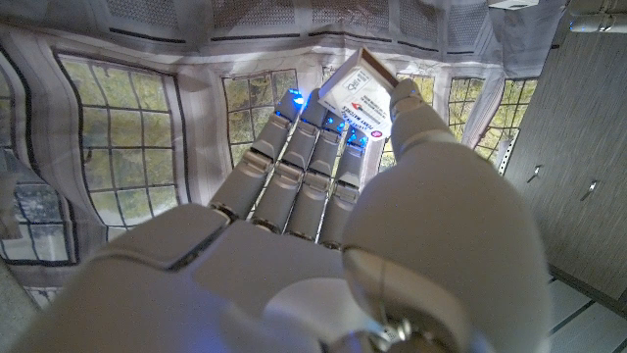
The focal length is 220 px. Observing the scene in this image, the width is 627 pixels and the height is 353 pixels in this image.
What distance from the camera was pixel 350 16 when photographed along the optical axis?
508 mm

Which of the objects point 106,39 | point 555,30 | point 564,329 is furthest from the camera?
point 564,329

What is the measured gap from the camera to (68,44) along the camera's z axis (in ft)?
1.227

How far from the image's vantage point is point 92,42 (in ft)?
1.297

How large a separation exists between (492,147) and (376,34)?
2.250 ft

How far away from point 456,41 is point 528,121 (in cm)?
130.3

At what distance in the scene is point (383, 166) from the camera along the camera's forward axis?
2.353 feet

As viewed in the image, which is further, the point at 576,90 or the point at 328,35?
the point at 576,90

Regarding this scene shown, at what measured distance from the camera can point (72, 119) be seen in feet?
1.340

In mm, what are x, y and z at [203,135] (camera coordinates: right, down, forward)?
(-256, -100, 487)

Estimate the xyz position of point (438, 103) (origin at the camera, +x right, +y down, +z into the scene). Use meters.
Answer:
(0.392, -0.242, 0.707)

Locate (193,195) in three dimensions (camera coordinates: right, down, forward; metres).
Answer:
(-0.272, 0.023, 0.476)

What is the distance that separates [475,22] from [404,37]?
0.294 m

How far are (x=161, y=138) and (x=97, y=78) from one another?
131 mm

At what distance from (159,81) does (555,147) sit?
2.082 m

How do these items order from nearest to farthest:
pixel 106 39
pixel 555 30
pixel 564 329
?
pixel 106 39 < pixel 555 30 < pixel 564 329

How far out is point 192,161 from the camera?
0.477 metres

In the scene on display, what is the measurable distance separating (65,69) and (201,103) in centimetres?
21.1

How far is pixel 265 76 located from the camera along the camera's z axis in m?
0.492

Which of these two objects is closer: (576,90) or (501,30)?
(501,30)

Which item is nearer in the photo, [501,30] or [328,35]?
[328,35]

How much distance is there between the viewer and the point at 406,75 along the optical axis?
0.617 meters

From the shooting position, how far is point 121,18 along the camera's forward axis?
0.412 m
